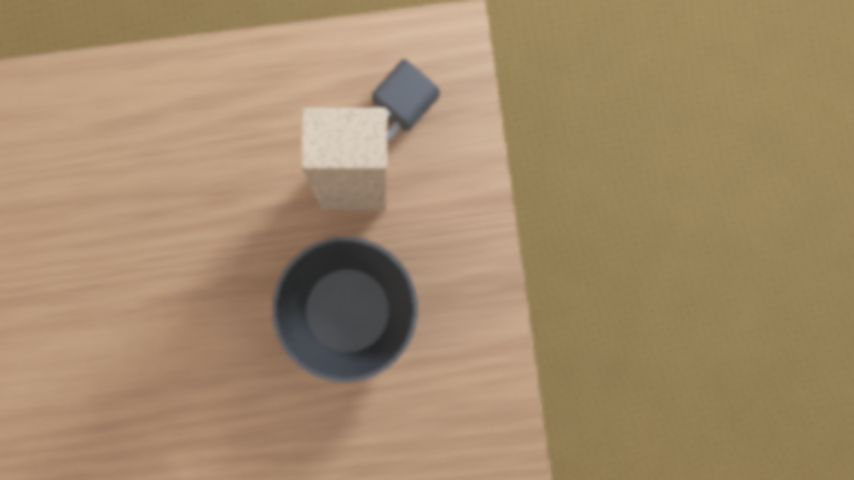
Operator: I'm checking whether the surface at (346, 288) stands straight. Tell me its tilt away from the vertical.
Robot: Around 90 deg.
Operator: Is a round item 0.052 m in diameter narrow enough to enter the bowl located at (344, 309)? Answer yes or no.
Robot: Yes.
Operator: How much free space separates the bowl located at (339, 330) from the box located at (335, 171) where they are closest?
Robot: Around 0.029 m.
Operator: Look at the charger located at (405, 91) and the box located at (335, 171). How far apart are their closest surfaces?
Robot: Around 0.020 m.
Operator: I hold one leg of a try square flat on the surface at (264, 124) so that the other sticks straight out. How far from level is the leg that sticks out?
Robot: Around 90 deg.
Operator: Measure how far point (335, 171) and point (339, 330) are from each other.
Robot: Around 0.225 m.
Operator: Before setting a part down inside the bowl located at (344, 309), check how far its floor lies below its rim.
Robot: Around 0.056 m.
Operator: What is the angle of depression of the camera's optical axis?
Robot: Around 84 deg.
